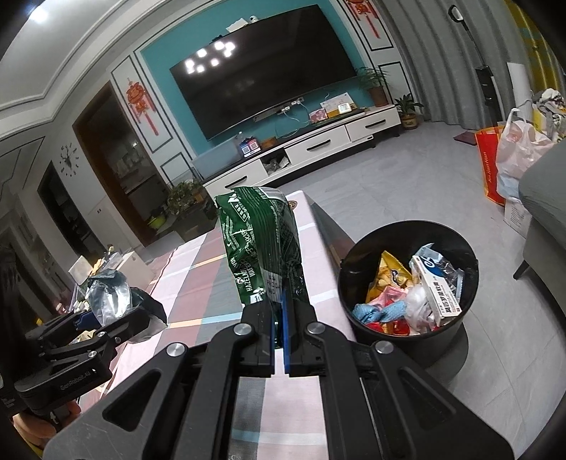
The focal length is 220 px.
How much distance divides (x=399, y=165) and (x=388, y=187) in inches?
12.85

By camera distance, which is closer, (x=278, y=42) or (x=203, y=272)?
(x=203, y=272)

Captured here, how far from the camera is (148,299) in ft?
0.531

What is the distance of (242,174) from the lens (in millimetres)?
1971

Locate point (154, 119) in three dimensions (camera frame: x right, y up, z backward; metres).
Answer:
(-1.383, 1.191, -1.857)

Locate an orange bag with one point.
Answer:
(491, 166)

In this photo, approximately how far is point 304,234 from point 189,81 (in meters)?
2.148

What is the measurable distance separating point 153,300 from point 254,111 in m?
2.129

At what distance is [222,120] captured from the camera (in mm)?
1922

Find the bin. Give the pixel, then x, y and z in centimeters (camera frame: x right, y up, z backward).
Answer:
(457, 316), at (20.6, -10.1, -18.1)

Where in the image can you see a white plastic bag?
[518, 152]

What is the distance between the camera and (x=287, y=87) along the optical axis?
5.923ft

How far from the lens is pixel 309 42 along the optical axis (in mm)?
1550

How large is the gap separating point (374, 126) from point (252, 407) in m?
2.202

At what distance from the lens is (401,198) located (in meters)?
1.124

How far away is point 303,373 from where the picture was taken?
0.227 feet

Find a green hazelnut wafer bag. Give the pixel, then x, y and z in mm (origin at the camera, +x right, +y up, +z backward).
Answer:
(261, 241), at (-11, -6, -117)

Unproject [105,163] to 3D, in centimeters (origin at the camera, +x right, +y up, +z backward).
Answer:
(-253.0, 95.4, -225.1)

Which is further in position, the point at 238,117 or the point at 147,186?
the point at 147,186

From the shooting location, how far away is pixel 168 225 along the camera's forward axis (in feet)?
9.813

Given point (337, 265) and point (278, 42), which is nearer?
point (337, 265)
